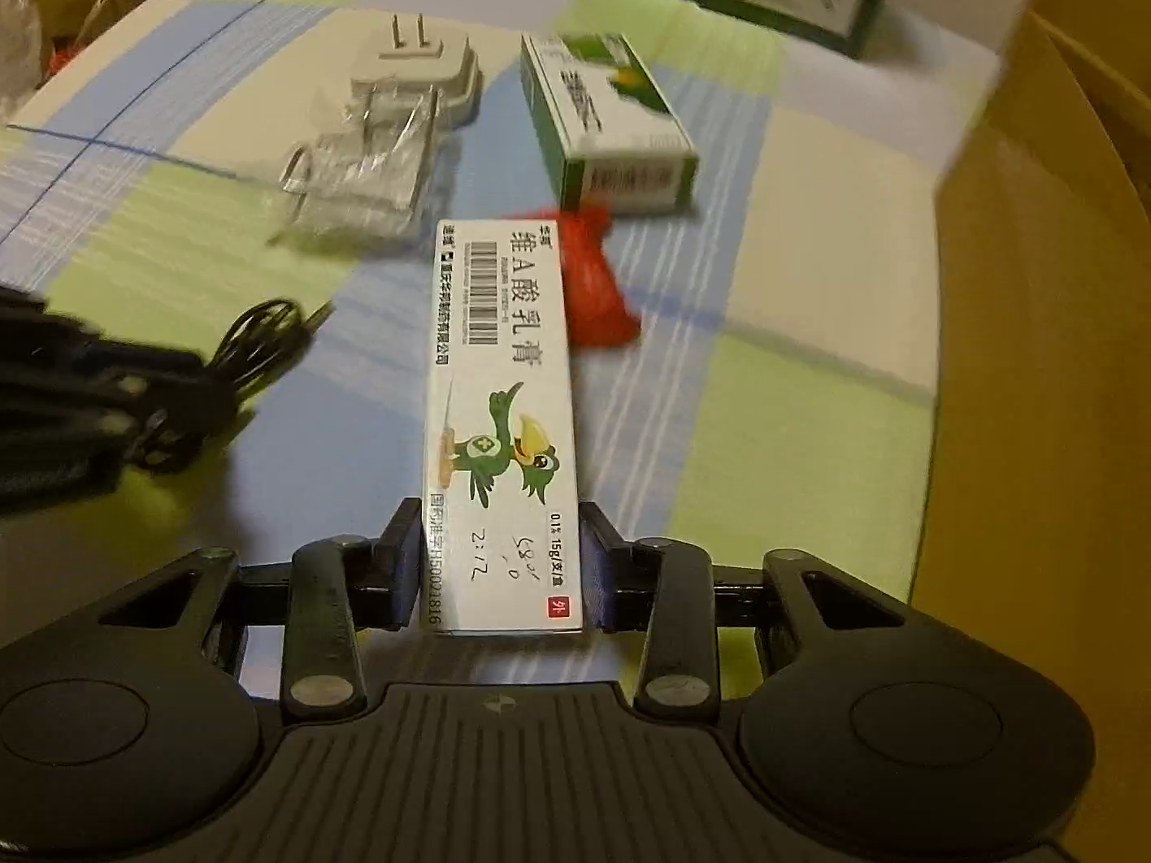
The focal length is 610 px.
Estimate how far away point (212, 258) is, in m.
0.24
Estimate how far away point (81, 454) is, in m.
0.12
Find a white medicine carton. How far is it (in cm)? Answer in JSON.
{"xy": [502, 569], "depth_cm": 13.2}
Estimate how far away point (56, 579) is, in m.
0.17
